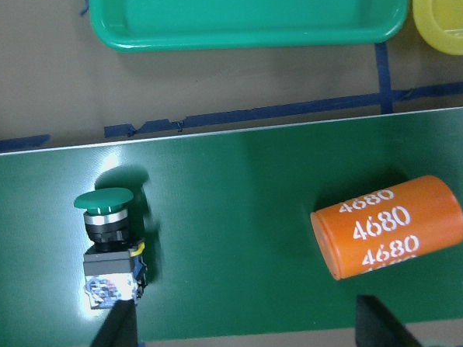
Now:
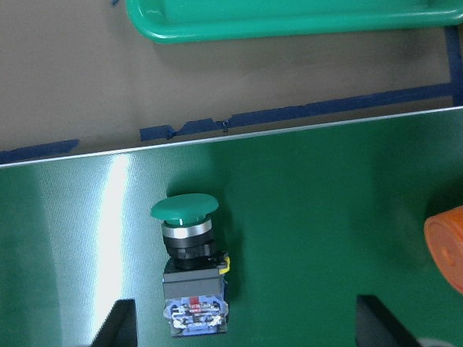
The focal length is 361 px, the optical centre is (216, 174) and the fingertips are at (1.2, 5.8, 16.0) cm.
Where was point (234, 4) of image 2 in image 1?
[188, 19]
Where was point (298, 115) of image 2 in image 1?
[244, 118]
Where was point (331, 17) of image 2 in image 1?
[270, 34]
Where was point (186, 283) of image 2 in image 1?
[102, 263]
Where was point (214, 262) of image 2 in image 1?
[127, 246]
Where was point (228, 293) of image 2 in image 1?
[145, 272]
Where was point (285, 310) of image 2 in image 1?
[195, 289]
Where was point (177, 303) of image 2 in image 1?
[95, 280]
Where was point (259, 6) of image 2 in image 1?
[210, 21]
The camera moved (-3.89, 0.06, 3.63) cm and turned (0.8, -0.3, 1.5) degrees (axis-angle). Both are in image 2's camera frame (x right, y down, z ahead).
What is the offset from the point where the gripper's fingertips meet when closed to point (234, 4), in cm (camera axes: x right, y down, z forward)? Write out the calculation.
Match in image 1: (188, 19)
Lens distortion: small
Corrected for the turn = (188, 19) rotated by (-0.8, 0.3, -1.5) degrees = (186, 26)
Shift in x = 186 - 234 = -48 px
Pixels from centre = 186 - 216 = -30 px
Depth = (focal length × move right - pixels from centre × move ahead) / shift = (361 × (-3.89) - (-30) × 3.63) / (-48) = (-1404.29 - (-108.9)) / (-48) = -1295.39 / (-48) = 27.0 cm
Right of the camera = (x - centre x) × depth / focal length = (234 - 216) × 27.0 / 361 = 1.3 cm
Down from the camera = (y - centre y) × depth / focal length = (4 - 174) × 27.0 / 361 = -12.7 cm
From the fingertips = (right, down, depth) - fingertips = (1.3, -12.7, 27.0) - (1.2, 5.8, 16.0) = (0.1, -18.5, 11.0) cm
Between the fingers? no
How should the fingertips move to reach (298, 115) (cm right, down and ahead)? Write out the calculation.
Match in image 1: (244, 118)
Lens distortion: small
Corrected for the turn = (244, 118) rotated by (-0.8, 0.3, -1.5) degrees = (244, 122)
Shift in x = 244 - 298 = -54 px
Pixels from centre = 244 - 216 = 28 px
Depth = (focal length × move right - pixels from centre × move ahead) / shift = (361 × (-3.89) - 28 × 3.63) / (-54) = (-1404.29 - 101.64) / (-54) = -1505.93 / (-54) = 27.9 cm
Right of the camera = (x - centre x) × depth / focal length = (298 - 216) × 27.9 / 361 = 6.3 cm
Down from the camera = (y - centre y) × depth / focal length = (115 - 174) × 27.9 / 361 = -4.6 cm
From the fingertips = (right, down, depth) - fingertips = (6.3, -4.6, 27.9) - (1.2, 5.8, 16.0) = (5.1, -10.4, 11.9) cm
Between the fingers? no
